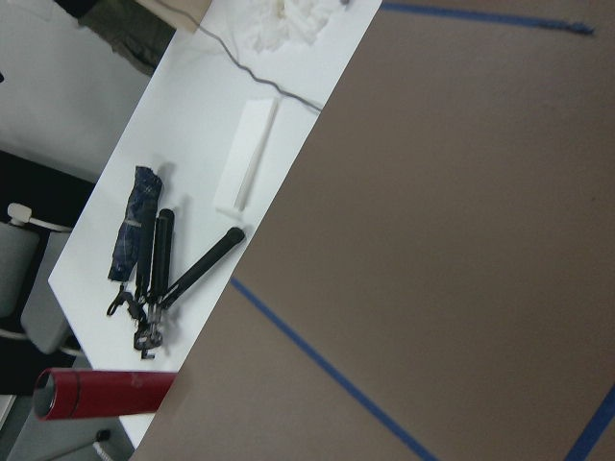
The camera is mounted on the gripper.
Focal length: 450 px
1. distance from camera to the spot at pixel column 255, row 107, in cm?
The depth is 82.3 cm.
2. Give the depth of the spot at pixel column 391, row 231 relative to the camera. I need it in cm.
The spot at pixel column 391, row 231 sits about 45.6 cm away.
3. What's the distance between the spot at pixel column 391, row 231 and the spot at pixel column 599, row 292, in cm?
About 18.6 cm.
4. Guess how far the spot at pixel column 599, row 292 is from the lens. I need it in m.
Around 0.334 m.
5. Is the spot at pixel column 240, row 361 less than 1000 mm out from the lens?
yes
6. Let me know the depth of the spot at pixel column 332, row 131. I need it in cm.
It's 54.7 cm away.
